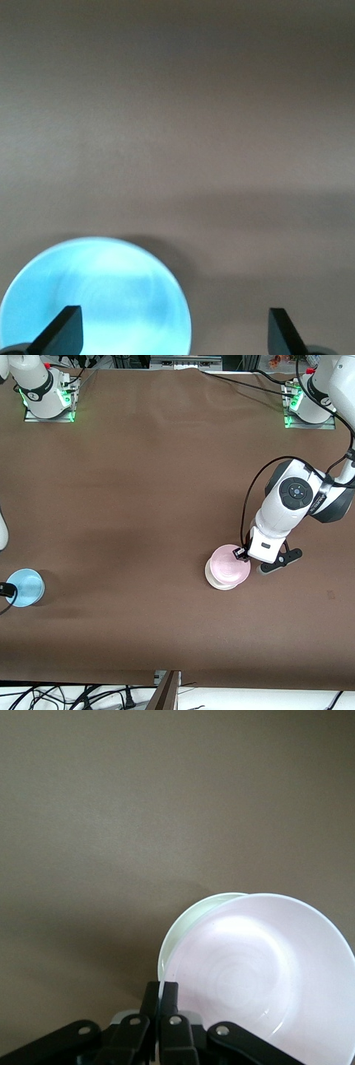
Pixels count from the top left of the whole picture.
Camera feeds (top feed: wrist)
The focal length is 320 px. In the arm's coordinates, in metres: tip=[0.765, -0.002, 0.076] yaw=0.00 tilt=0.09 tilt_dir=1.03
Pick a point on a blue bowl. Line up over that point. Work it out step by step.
Blue bowl: at (95, 313)
Where the gripper would land: (179, 286)
Gap right in the picture: about -0.062 m
Gap up in the picture: about -0.025 m
Picture right, in the arm's axes = (cos(yaw), sin(yaw)) = (cos(0.00), sin(0.00)) = (1.000, 0.000)
Picture up, in the arm's axes = (-sin(yaw), cos(yaw)) = (0.000, 1.000)
Move = gap right * picture right + gap up * picture up = -0.062 * (1.000, 0.000) + (-0.025) * (0.000, 1.000) = (-0.062, -0.025) m
New position = tip + move = (0.765, -0.002) + (-0.062, -0.025) = (0.703, -0.027) m
Distance to move = sqrt((-0.062)^2 + (-0.025)^2) = 0.067 m
Lined up before moving (within 0.02 m)? 0.067 >= 0.02, so no
